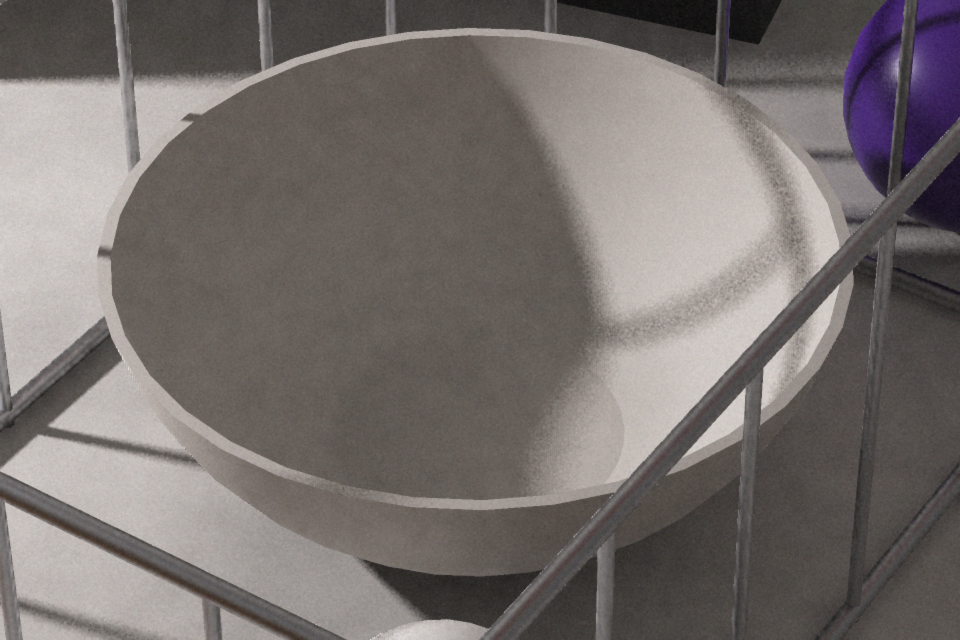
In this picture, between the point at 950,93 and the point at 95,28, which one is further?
the point at 95,28

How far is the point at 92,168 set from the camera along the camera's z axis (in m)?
0.890

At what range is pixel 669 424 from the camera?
80.4 cm

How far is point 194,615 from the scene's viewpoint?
76.6 centimetres

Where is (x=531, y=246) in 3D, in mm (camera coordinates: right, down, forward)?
(13, -18, 841)

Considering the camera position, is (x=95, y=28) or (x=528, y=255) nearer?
(x=528, y=255)

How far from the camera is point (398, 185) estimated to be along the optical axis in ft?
2.757

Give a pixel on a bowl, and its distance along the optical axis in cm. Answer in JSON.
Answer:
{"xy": [465, 288], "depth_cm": 84.0}

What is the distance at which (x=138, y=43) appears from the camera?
3.058 ft

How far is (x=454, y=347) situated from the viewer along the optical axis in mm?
829

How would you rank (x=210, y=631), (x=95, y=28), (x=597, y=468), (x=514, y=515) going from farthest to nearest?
(x=95, y=28)
(x=597, y=468)
(x=514, y=515)
(x=210, y=631)

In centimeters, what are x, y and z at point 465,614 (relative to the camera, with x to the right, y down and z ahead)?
(-0.3, 6.6, 76.6)

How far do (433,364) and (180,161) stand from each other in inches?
3.10

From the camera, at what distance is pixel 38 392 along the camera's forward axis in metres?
0.817

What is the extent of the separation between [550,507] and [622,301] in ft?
0.432

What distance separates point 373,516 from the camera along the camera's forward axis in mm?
714

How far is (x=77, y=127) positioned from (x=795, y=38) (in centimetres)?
19.6

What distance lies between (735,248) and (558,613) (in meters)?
0.105
